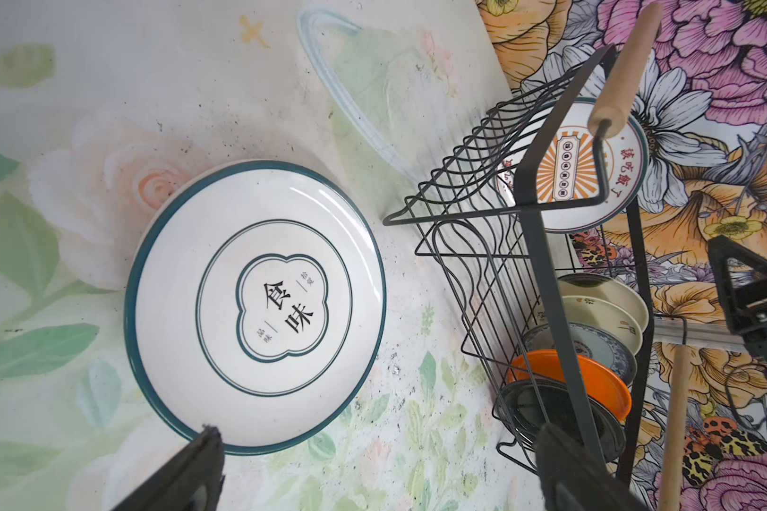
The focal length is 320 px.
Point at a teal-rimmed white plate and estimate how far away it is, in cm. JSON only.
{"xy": [256, 296], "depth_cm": 21.5}
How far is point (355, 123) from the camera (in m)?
0.306
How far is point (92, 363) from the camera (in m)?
0.179
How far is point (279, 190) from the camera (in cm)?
21.9
